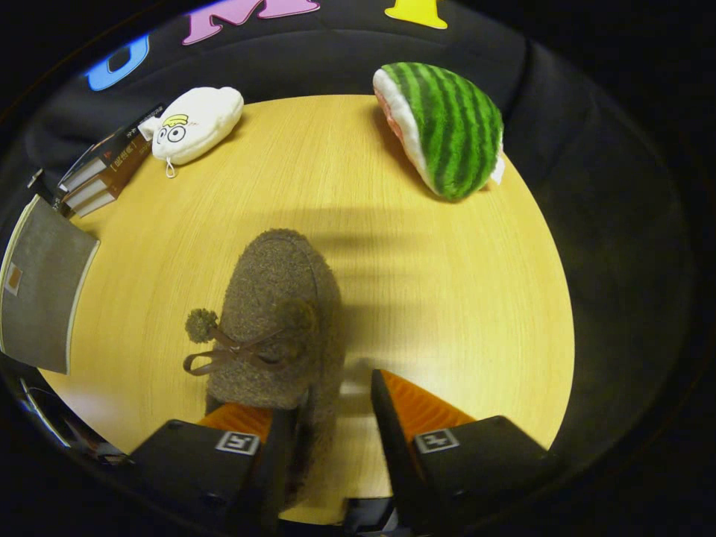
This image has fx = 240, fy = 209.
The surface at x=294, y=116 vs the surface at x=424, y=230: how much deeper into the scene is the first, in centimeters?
13.0 cm
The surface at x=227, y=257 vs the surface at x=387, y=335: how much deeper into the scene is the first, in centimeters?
3.6 cm
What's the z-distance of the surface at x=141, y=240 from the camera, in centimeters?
23.2 cm
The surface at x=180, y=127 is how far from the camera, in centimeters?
23.0 cm
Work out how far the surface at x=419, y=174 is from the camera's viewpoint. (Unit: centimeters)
26.6 cm
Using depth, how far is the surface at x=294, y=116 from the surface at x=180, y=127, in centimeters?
20.8 cm
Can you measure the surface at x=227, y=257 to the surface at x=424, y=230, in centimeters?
19.5 cm
